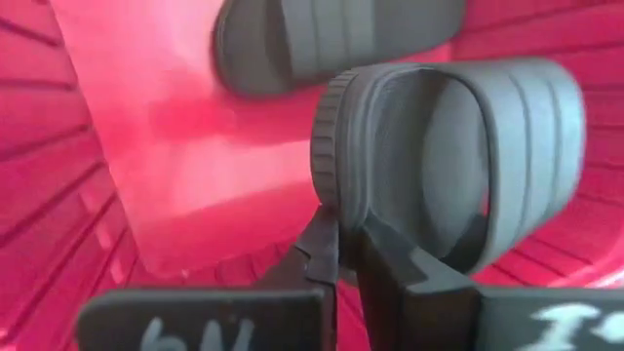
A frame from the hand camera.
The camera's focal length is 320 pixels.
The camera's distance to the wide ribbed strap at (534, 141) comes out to 12.5 centimetres.
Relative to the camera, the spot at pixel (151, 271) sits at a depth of 32.0 centimetres.
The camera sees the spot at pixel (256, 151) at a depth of 33.8 centimetres.
